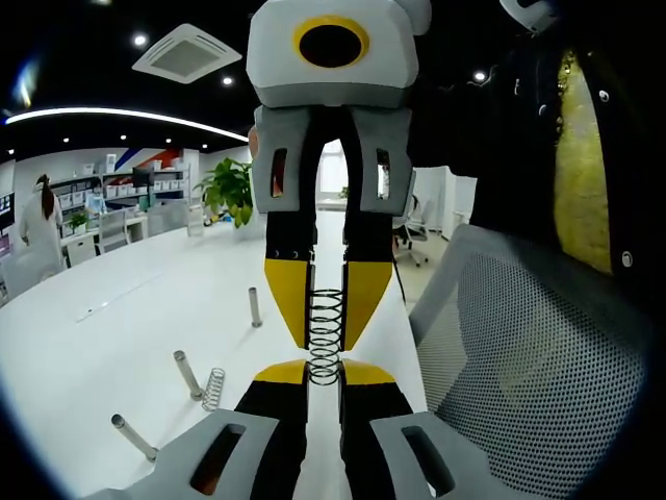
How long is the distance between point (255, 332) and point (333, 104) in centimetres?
28.1

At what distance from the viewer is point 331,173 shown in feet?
16.115

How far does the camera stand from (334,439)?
138 mm

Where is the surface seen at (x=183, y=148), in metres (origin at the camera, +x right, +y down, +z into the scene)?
(-4.288, -3.313, 4.962)

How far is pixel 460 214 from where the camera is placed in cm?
359.5

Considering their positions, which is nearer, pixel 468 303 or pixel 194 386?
pixel 194 386

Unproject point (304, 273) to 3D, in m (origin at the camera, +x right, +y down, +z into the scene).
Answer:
(-0.010, 0.006, 0.099)

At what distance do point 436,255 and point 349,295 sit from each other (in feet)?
12.775

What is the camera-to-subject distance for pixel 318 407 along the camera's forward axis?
0.172 metres

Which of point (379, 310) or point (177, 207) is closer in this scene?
point (379, 310)

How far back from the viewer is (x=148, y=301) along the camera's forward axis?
324 millimetres

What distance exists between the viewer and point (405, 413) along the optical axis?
6.0 centimetres

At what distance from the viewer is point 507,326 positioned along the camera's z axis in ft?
0.496

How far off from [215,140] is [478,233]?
23.473 feet

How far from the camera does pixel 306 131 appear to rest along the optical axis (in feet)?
0.320

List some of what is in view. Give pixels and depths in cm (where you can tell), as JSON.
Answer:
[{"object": "loose spring", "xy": [213, 388], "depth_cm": 17.2}, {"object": "white table", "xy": [94, 334]}]

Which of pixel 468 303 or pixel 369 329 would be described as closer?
pixel 468 303

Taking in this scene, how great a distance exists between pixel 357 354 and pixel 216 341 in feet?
0.603
